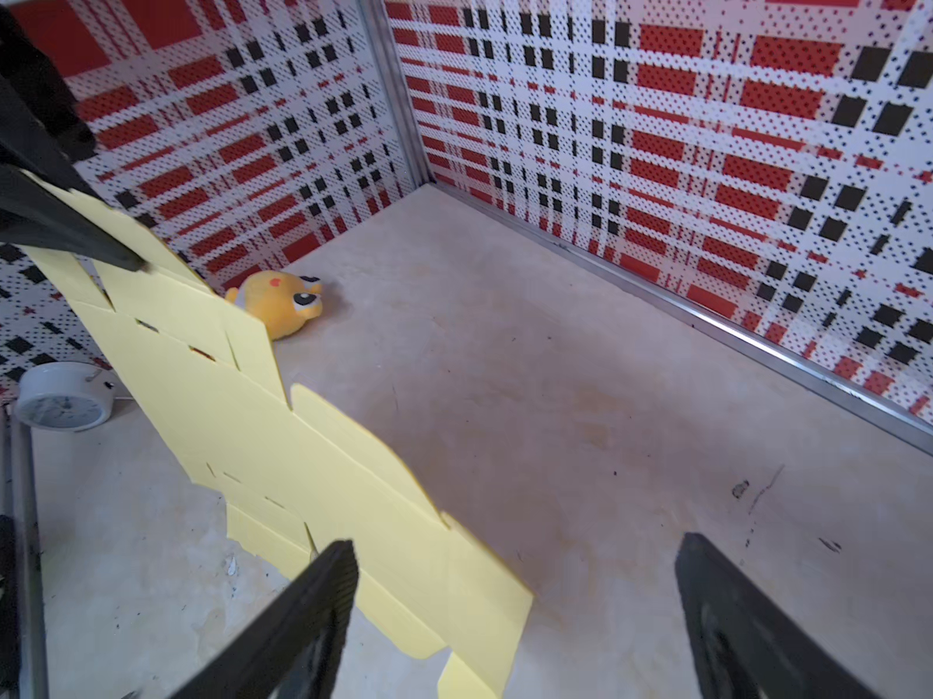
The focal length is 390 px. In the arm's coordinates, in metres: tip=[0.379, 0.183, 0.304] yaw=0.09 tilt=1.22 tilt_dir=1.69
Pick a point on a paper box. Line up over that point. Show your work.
Paper box: at (308, 461)
Spot straight below the gripper: (543, 681)
Error right in the picture ≈ -0.116 m
Error up in the picture ≈ 0.074 m
Picture right, in the arm's axes = (cos(yaw), sin(yaw)) = (cos(0.09), sin(0.09)) = (0.996, 0.090)
Picture up, in the arm's axes = (-sin(yaw), cos(yaw)) = (-0.090, 0.996)
Move = error right * picture right + error up * picture up = -0.116 * (0.996, 0.090) + 0.074 * (-0.090, 0.996) = (-0.122, 0.063) m
Goal = tip + move = (0.379, 0.183) + (-0.122, 0.063) = (0.257, 0.246) m
Length of the move = sqrt((-0.122)^2 + 0.063^2) = 0.137 m
Already lined up (within 0.02 m)? 0.137 >= 0.02, so no
